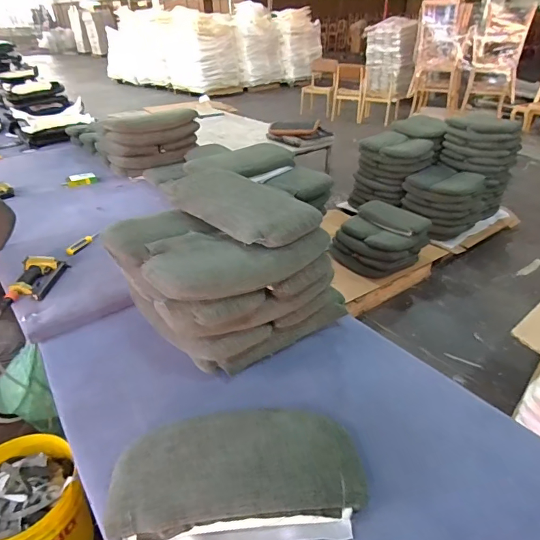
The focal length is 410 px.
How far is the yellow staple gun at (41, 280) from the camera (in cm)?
126.5
